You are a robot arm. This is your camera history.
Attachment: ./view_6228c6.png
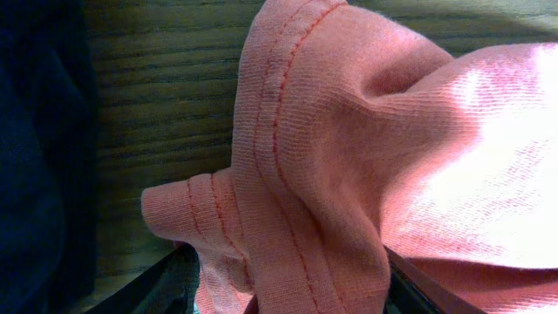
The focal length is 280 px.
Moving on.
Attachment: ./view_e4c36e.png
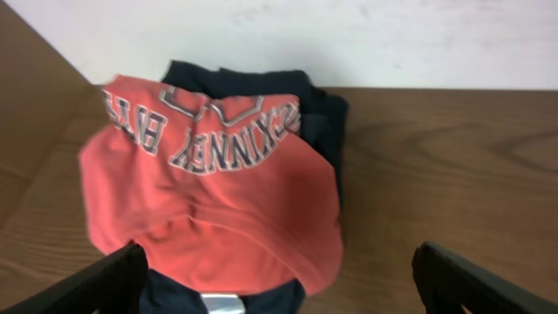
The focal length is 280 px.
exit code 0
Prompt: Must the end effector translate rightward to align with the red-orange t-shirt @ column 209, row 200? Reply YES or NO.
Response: NO.

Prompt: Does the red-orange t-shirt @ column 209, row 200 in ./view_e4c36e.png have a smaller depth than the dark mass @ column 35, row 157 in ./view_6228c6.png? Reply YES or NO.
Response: NO.

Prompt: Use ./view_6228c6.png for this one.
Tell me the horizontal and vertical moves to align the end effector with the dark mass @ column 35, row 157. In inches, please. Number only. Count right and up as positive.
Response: -2.0, 1.8

